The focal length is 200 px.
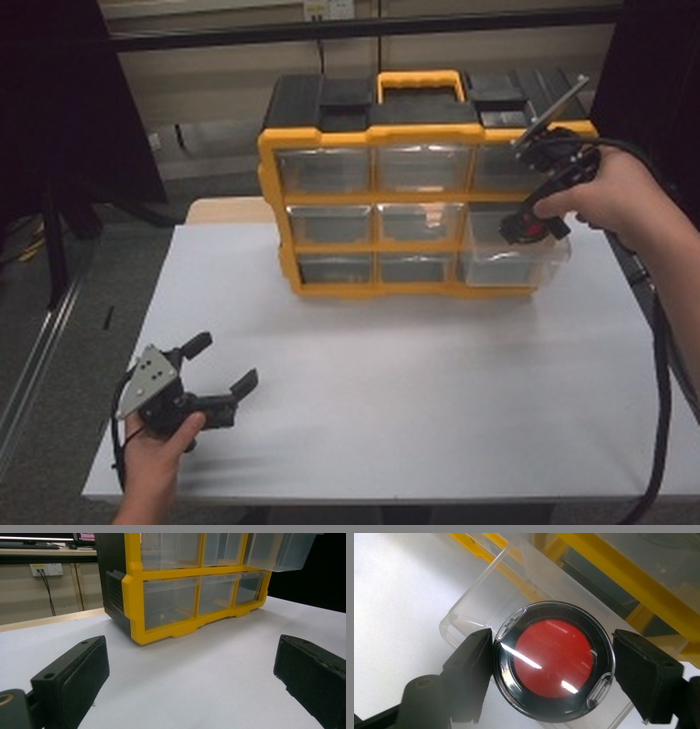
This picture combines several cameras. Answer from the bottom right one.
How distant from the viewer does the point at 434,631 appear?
12.58 inches

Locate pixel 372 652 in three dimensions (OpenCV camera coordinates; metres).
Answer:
(-0.242, 0.035, 0.319)

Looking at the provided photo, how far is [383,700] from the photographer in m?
0.31

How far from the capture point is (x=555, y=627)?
8.9cm

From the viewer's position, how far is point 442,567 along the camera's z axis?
12.94 inches

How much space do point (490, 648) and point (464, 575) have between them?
265mm

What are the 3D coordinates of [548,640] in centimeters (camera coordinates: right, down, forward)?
(1.0, 0.4, 8.9)

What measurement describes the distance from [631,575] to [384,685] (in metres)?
0.37

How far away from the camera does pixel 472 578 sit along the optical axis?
0.33 meters

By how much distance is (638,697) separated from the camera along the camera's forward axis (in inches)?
3.06

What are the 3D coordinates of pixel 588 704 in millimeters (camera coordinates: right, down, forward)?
(26, 32, 84)

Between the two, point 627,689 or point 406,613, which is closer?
point 627,689

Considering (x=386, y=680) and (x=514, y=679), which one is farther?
(x=386, y=680)

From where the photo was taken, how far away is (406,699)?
5.9cm

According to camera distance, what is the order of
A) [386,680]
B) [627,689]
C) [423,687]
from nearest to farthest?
1. [423,687]
2. [627,689]
3. [386,680]

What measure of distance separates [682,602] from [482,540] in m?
0.21

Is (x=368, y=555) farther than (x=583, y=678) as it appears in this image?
Yes

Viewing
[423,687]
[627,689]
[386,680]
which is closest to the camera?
[423,687]

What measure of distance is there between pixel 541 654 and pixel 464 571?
0.28m

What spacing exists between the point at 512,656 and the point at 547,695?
0.077ft

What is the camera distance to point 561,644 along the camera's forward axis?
0.288 ft

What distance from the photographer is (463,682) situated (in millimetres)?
69

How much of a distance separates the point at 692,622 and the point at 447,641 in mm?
303
